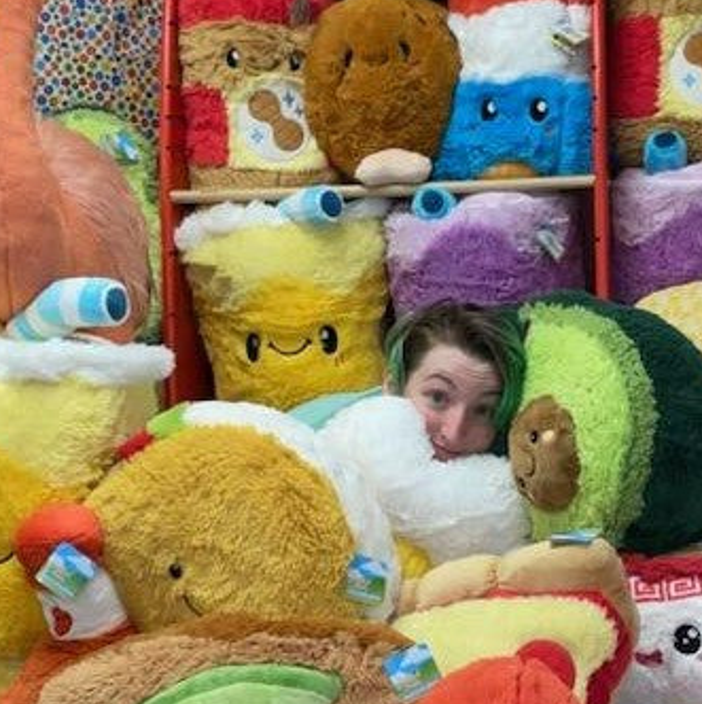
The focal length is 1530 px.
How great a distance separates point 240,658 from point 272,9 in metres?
1.35

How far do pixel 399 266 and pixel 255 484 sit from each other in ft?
2.83

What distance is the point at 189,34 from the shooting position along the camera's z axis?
2669mm

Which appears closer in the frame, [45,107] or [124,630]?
[124,630]

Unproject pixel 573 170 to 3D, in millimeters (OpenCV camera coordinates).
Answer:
(373, -304, 2529)

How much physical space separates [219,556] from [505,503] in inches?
17.0

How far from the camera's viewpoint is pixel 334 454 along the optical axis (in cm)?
186

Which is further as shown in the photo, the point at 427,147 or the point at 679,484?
the point at 427,147

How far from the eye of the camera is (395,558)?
1.88 meters

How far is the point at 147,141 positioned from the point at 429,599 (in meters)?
1.24

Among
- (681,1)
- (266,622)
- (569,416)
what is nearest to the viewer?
(266,622)

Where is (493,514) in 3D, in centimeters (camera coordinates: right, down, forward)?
(19, 21, 200)

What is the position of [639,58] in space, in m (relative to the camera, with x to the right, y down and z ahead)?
(0.49, -0.49, 2.52)

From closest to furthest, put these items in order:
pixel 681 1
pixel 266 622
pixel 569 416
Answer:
pixel 266 622 < pixel 569 416 < pixel 681 1

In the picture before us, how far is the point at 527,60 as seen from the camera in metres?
2.47

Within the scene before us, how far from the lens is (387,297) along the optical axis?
2.63 meters

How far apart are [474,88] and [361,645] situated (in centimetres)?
117

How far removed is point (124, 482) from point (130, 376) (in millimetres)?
145

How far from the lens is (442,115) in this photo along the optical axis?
99.6 inches

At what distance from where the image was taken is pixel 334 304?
2557 millimetres

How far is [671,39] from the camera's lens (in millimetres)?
2490

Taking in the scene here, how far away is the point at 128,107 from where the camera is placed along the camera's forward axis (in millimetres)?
2886
